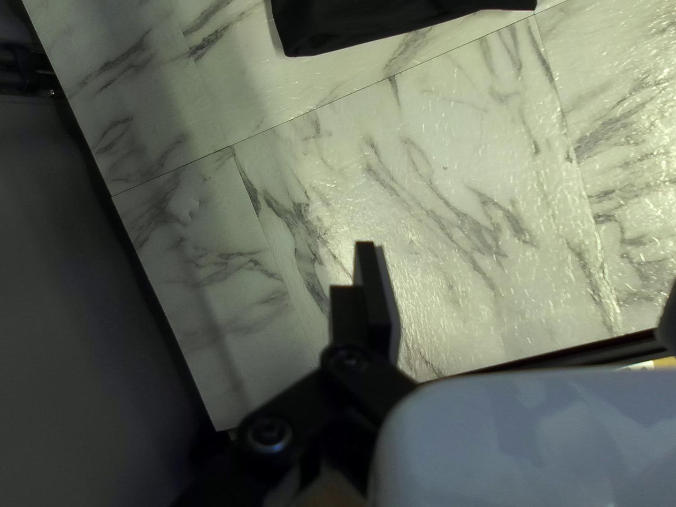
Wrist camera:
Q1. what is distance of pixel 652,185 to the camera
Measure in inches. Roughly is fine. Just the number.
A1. 18

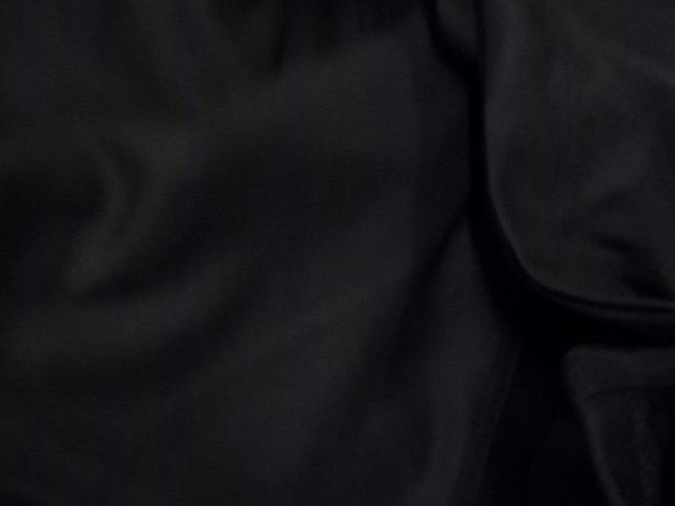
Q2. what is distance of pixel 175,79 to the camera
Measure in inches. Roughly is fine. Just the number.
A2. 8

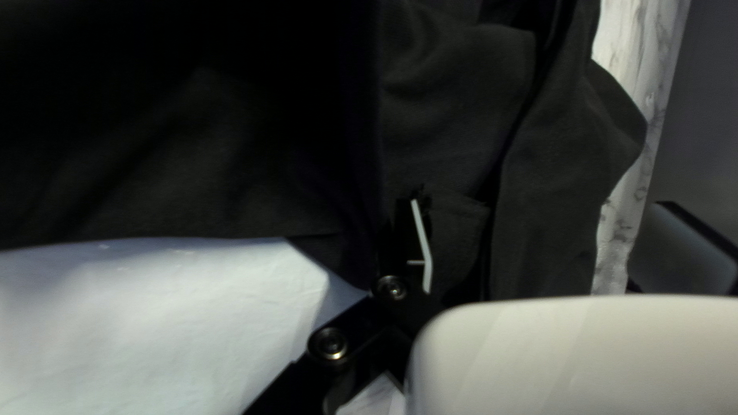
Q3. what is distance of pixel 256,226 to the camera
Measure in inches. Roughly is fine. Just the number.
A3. 5

